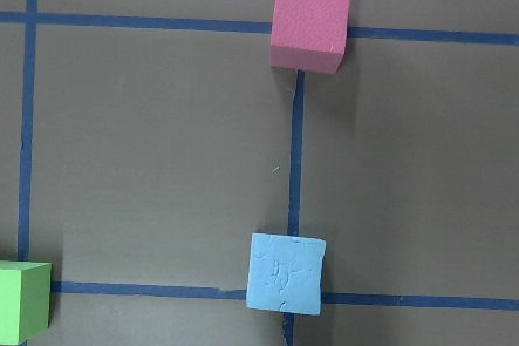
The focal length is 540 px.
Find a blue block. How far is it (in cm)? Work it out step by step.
Position in the image: (286, 263)
Edge pixels: (282, 310), (289, 237)
Size in pixels = √((289 − 282)² + (310 − 237)²) = 73 px
Real size ≈ 5.8 cm
Distance from the camera = focal length × real size ÷ size in pixels = 540 × 5.8 ÷ 73 = 42.9 cm
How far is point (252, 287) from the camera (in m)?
0.428
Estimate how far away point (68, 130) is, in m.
0.481
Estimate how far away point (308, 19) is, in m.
0.421
